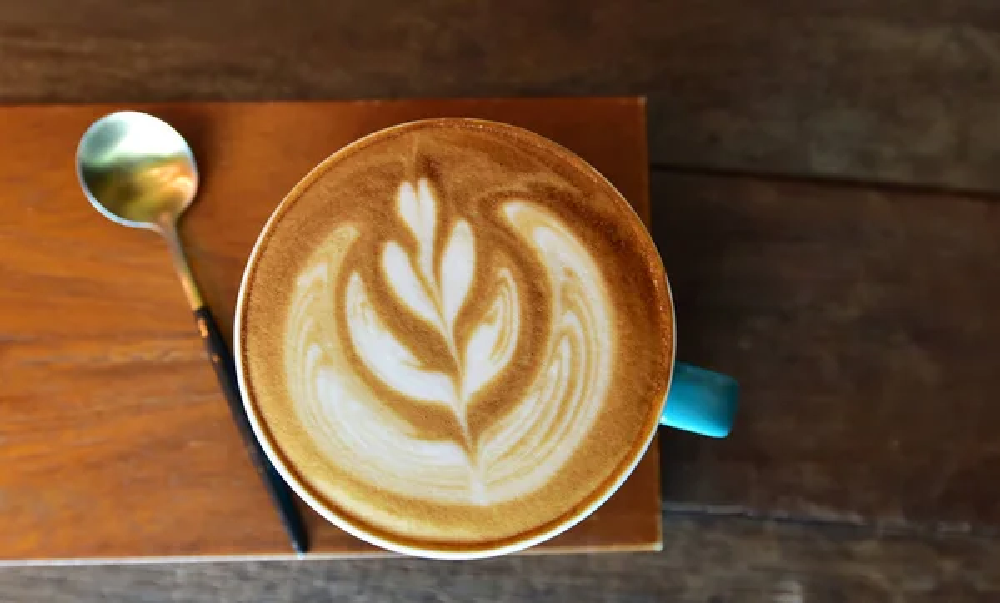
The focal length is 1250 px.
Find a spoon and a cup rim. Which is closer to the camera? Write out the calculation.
Spoon: pixel (154, 202), depth ≈ 32.9 cm
Cup rim: pixel (347, 520), depth ≈ 28.9 cm
Depths: 28.9 < 32.9
Closer to the camera: cup rim
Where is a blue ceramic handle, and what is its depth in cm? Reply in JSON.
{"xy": [700, 402], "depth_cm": 30.5}
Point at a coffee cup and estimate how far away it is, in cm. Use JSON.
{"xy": [464, 338], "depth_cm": 29.7}
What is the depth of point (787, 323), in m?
0.352
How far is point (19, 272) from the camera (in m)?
0.329
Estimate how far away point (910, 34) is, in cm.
37.7
